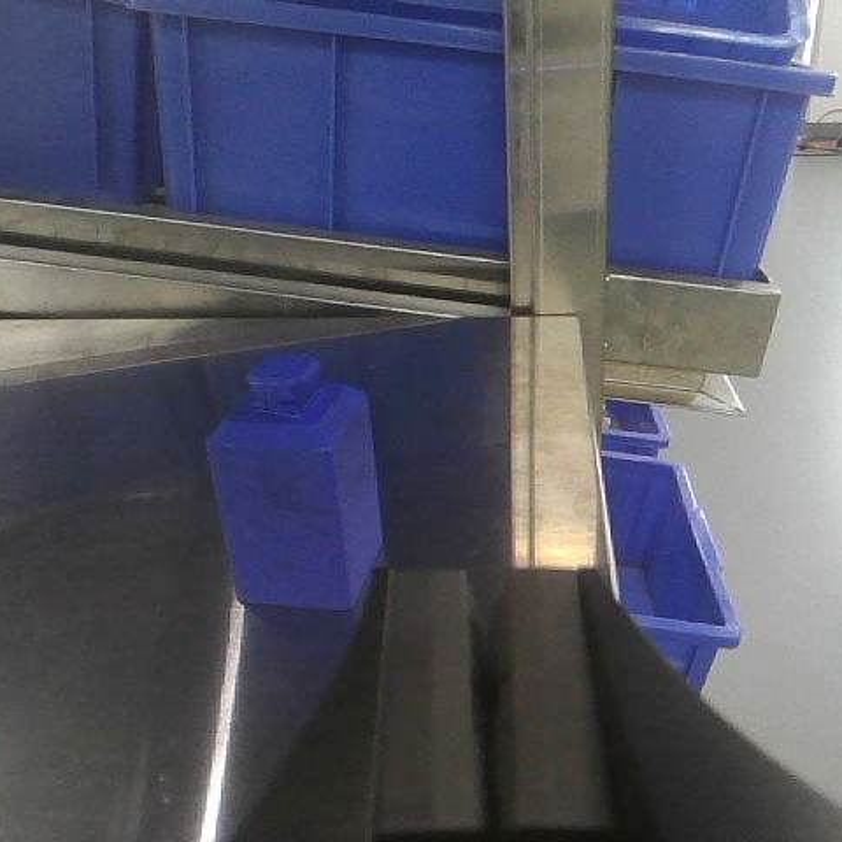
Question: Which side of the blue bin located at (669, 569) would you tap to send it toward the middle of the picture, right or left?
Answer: right

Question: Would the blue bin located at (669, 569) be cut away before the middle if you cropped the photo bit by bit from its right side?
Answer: yes

